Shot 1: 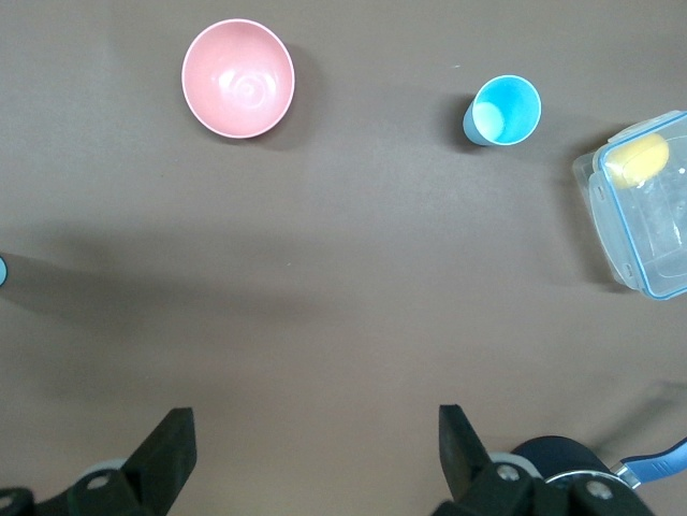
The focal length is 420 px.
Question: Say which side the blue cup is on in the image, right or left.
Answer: right

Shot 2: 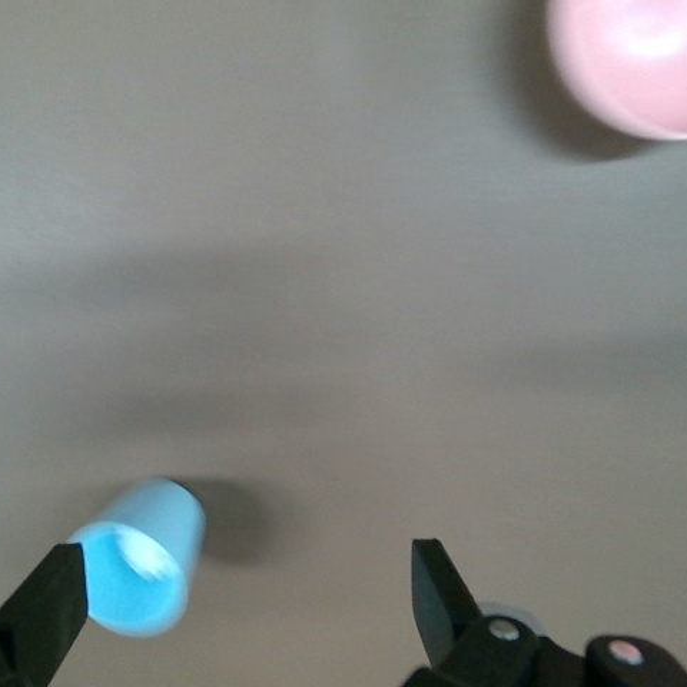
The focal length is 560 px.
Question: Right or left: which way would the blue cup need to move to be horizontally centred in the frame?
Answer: right

